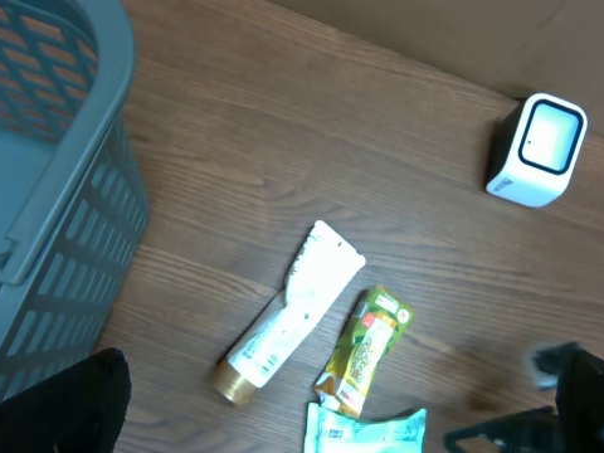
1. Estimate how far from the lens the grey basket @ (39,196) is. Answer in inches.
From where the picture was taken, the grey basket @ (39,196) is about 7.5 in away.
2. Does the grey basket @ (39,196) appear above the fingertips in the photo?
Yes.
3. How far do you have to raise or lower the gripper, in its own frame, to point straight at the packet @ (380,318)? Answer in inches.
The up/down move of the end effector in its own frame that lines it up with the packet @ (380,318) is 8.3 in down.
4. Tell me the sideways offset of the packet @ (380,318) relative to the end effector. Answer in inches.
Taken left-right from the claw, the packet @ (380,318) is located 1.9 in to the right.
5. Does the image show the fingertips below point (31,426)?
No.
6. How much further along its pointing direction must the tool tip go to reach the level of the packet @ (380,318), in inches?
The forward distance from the fingertips along the gripper's pointing direction to the packet @ (380,318) is 11.1 in.
